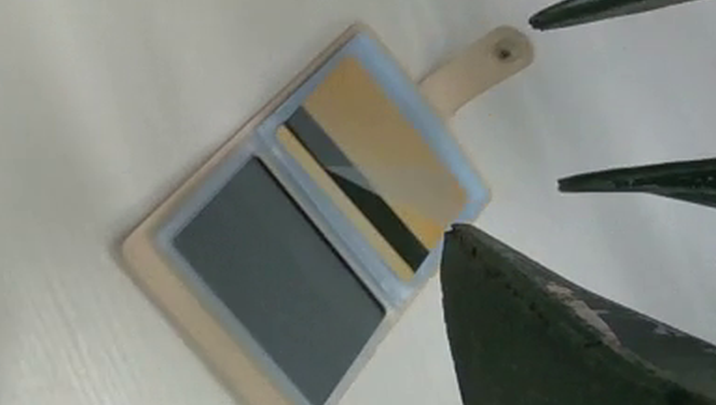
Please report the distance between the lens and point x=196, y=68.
31.1 cm
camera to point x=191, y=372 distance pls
28.9 cm
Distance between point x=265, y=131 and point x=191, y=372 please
9.7 cm
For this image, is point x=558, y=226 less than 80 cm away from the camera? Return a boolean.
true
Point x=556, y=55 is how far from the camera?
44.0 cm
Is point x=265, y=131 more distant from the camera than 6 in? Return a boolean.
true
